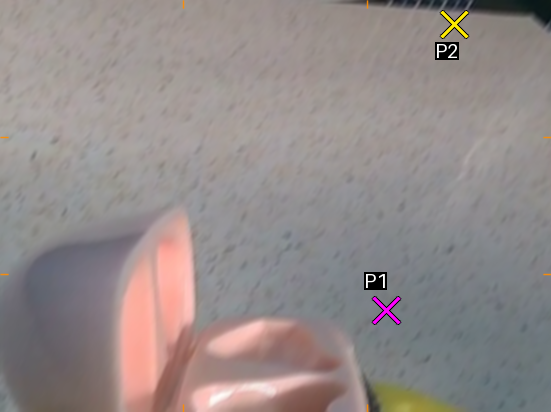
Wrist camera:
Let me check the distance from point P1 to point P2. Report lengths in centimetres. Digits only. 42.3
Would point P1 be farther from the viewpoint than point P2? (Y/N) N.
